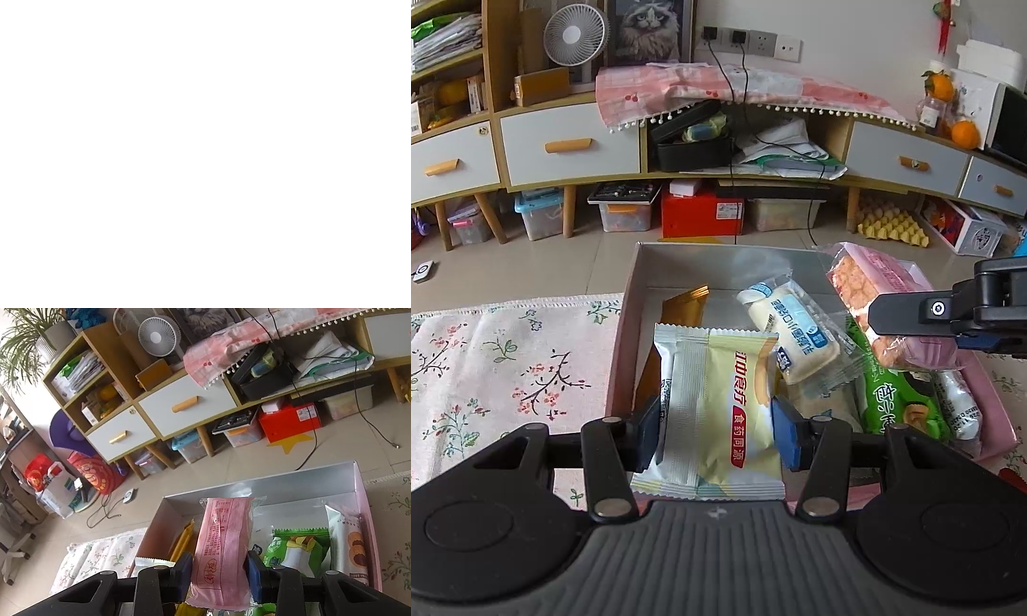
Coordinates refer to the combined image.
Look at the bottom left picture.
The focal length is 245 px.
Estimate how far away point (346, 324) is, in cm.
65.1
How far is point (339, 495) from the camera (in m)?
0.25
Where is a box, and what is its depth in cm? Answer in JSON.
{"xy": [363, 495], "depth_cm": 19.4}
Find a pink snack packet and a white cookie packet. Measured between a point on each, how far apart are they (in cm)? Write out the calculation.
Pink snack packet: at (224, 549), depth ~ 13.0 cm
White cookie packet: at (350, 543), depth ~ 17.6 cm
Offset in the image plane ~ 10.4 cm
Depth offset = 17.6 - 13.0 = 4.6 cm
Straight-line distance = sqrt(offset in the image plane**2 + depth offset**2) = sqrt(10.4**2 + 4.6**2) = 11.4 cm
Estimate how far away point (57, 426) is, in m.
1.08
